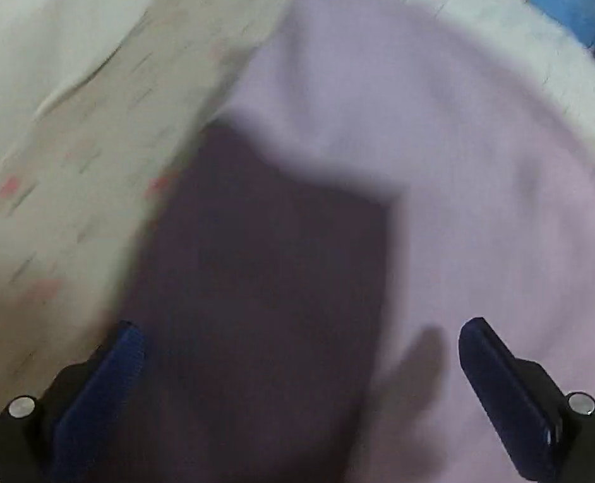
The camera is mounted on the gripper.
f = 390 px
less depth (the floral sheet at [60, 148] vs the spot at pixel [154, 442]):
The spot at pixel [154, 442].
the spot at pixel [194, 465] distance from lens:
4.1 inches.
estimated depth of the spot at pixel [292, 401]:
4.7 inches.
the spot at pixel [413, 352] range from camera:
5.2 inches.
the spot at pixel [206, 410] distance to camera:
4.5 inches.
distance between the floral sheet at [60, 148] and the spot at pixel [194, 465]:
5.9 inches.
